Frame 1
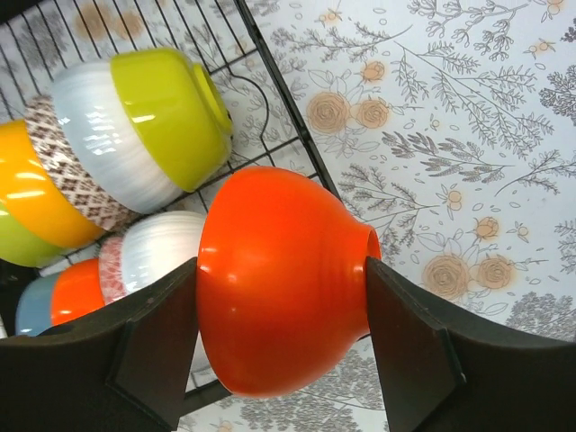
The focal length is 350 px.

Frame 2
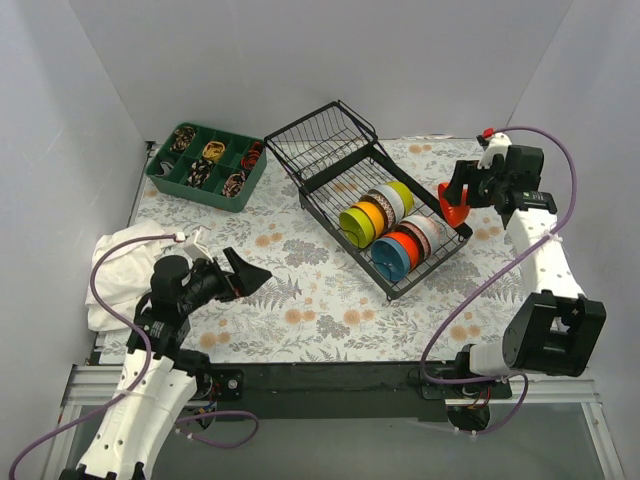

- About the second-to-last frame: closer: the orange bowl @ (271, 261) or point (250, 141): the orange bowl @ (271, 261)
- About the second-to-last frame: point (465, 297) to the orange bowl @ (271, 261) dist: 245 millimeters
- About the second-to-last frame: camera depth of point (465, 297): 305 millimeters
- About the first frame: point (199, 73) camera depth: 247 millimeters
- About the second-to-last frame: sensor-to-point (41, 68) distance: 364 millimeters
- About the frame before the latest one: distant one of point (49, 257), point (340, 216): point (49, 257)
